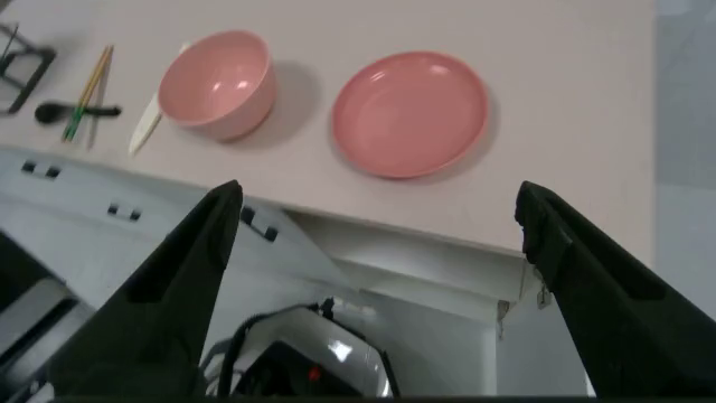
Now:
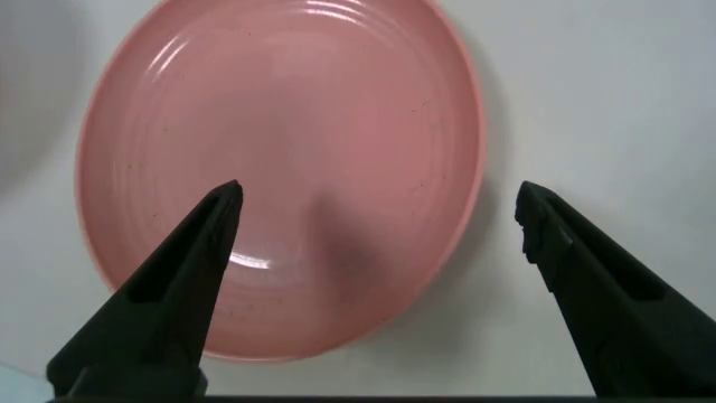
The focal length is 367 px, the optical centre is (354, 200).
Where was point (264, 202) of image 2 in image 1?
[403, 134]
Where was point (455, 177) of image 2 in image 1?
[477, 116]
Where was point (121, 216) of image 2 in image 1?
[345, 140]
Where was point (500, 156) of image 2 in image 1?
[493, 114]
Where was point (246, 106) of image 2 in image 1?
[394, 103]
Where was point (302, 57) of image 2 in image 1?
[417, 85]
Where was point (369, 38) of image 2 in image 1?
[444, 77]
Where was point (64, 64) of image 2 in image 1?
[315, 91]
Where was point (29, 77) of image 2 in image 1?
[299, 97]
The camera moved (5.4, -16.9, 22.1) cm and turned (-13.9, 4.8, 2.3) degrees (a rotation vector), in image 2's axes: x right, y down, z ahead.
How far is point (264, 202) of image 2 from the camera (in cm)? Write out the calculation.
Same point in image 1: (403, 134)
Lens distortion: small
Corrected for the turn = (403, 134) rotated by (13.9, -4.8, -2.3) degrees = (370, 35)
Disparity in y = 35 - 202 = -167 px
Pixels from centre = 35 - 200 = -165 px
Depth = (focal length * move down - pixels from centre * move ahead) / disparity = (367 * (-16.9) - (-165) * 22.1) / (-167) = (-6202.3 - (-3646.5)) / (-167) = -2555.8 / (-167) = 15.3 cm
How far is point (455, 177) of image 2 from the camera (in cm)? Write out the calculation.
Same point in image 1: (477, 116)
Lens distortion: small
Corrected for the turn = (477, 116) rotated by (13.9, -4.8, -2.3) degrees = (448, 13)
Disparity in y = 13 - 177 = -164 px
Pixels from centre = 13 - 200 = -187 px
Depth = (focal length * move down - pixels from centre * move ahead) / disparity = (367 * (-16.9) - (-187) * 22.1) / (-164) = (-6202.3 - (-4132.7)) / (-164) = -2069.6 / (-164) = 12.6 cm
